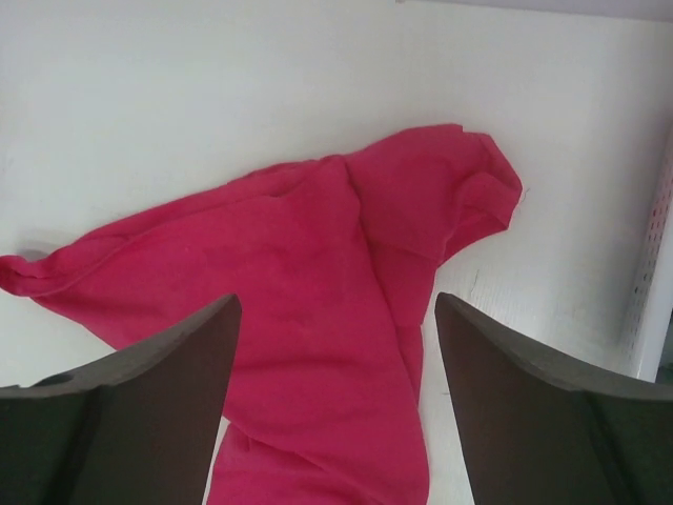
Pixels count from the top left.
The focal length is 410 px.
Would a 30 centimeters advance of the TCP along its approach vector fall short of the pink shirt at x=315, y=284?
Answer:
No
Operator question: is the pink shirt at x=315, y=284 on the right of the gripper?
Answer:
No
